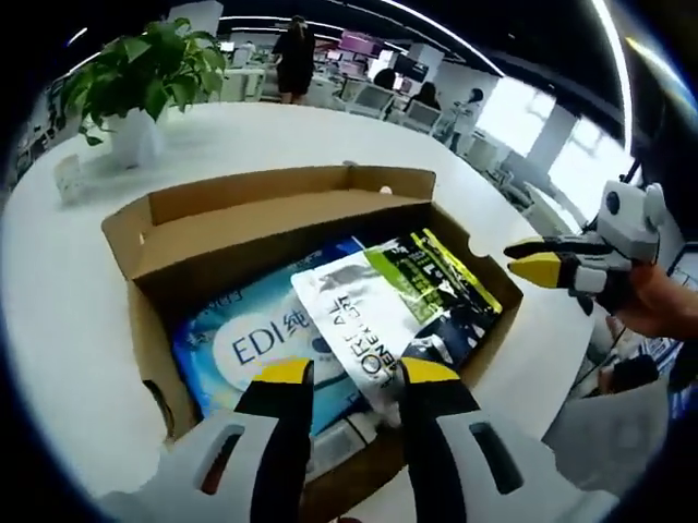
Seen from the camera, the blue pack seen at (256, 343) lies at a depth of 13.7 cm.
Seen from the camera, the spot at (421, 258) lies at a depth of 20.2 cm.
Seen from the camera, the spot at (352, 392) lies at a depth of 13.4 cm.
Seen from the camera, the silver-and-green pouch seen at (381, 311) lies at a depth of 15.4 cm.
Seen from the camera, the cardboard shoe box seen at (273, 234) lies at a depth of 14.4 cm.
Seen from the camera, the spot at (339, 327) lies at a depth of 13.7 cm.
